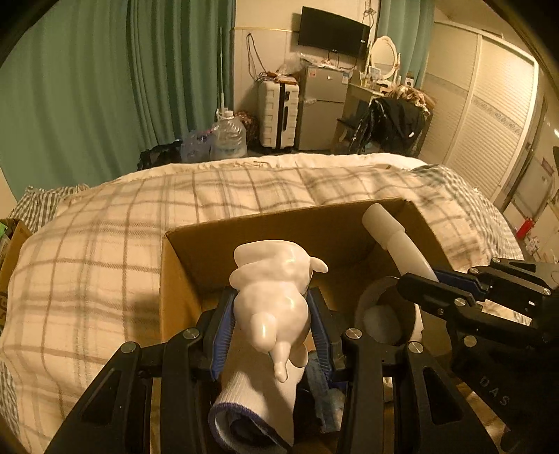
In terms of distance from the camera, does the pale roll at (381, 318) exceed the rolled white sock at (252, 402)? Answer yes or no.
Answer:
yes
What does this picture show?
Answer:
It shows black gripper fingers holding a white figurine above an open box on a bed in a bedroom.
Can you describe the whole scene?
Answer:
An open brown box holding several items sits on a bed with a pale plaid cover, and black gripper fingers hold a white figurine over it. Behind the bed are green curtains, a suitcase, a small fridge and a dark screen. A black robotic arm or gripper reaches in from the right, next to a white cylindrical object.
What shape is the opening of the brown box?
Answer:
It is roughly rectangular with rounded corners.
